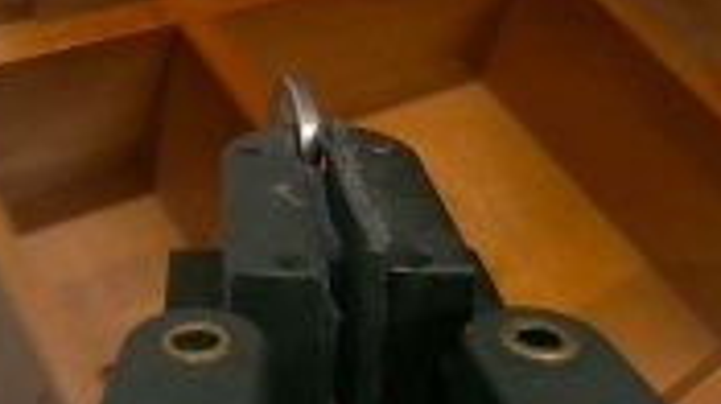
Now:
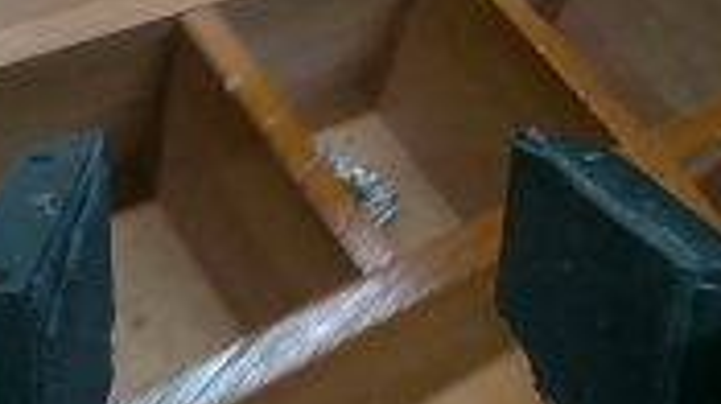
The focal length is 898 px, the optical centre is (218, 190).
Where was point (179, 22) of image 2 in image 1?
out of view
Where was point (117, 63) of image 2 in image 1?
out of view
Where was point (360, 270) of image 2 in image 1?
out of view
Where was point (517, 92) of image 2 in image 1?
out of view
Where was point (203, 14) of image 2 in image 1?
out of view
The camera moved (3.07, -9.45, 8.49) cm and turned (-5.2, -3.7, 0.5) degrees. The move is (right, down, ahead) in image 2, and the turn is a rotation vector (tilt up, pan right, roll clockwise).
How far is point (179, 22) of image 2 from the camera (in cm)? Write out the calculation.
In image 1: out of view, so can't triangulate
Depth by eye ≈ 15.7 cm
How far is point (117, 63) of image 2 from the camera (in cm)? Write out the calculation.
In image 1: out of view, so can't triangulate
Depth by eye ≈ 15.8 cm
